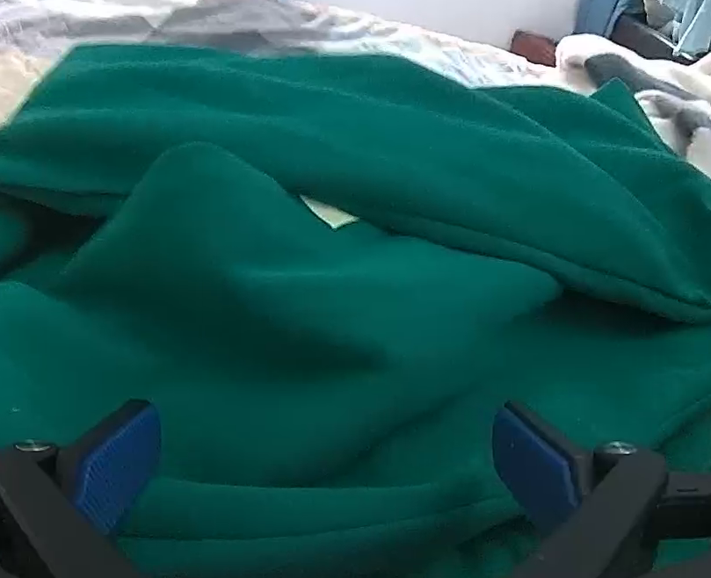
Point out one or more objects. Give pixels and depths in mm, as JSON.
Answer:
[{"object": "large green fleece garment", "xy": [293, 270], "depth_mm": 200}]

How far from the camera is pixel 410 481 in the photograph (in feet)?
0.591

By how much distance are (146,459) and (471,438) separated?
0.348 feet

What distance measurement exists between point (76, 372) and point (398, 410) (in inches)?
3.87

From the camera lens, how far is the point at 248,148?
0.823 feet

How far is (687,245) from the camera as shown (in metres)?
0.304

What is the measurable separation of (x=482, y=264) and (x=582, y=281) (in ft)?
0.169

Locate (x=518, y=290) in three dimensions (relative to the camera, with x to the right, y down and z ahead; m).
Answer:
(0.063, 0.001, 0.246)

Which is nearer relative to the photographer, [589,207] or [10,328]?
[10,328]

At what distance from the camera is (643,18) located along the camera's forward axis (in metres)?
2.029

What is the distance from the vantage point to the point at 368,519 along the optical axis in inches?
6.45

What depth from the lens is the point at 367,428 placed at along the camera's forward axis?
0.182 metres

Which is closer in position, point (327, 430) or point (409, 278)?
point (327, 430)

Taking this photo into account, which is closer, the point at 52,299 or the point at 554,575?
the point at 554,575

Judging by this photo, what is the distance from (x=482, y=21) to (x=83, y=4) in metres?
1.911

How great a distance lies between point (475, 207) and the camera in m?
0.258

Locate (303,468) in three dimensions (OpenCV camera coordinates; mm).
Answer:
(-14, 48, 172)

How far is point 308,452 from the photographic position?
17.3 centimetres
